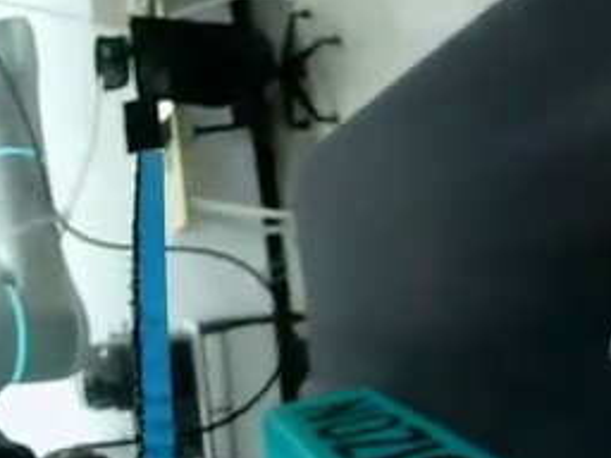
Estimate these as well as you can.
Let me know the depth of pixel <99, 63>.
About 1940 millimeters from the camera.

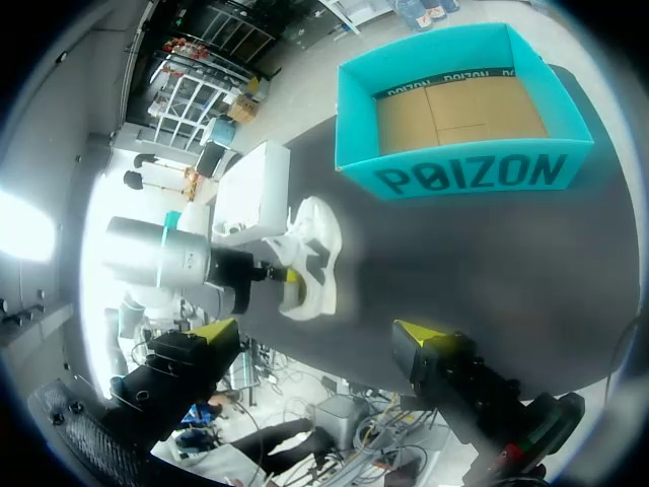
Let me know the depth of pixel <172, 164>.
About 3782 millimeters from the camera.

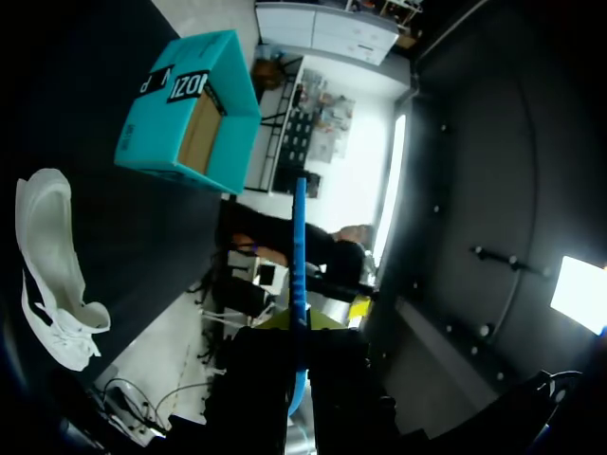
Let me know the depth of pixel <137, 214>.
About 314 millimeters from the camera.

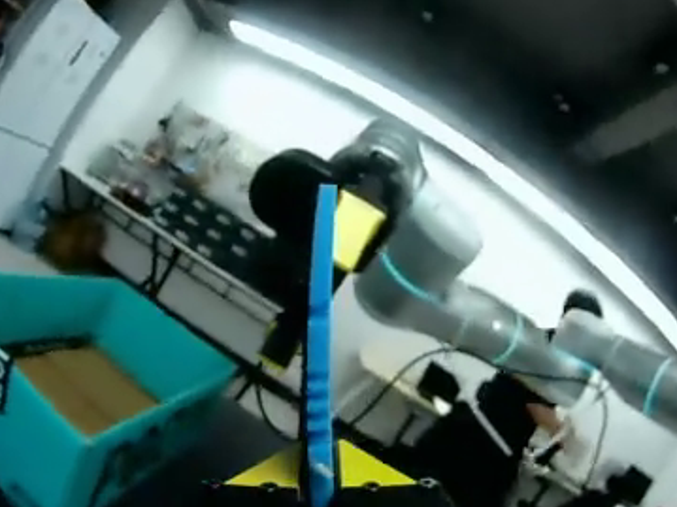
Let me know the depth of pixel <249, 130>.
About 3274 millimeters from the camera.

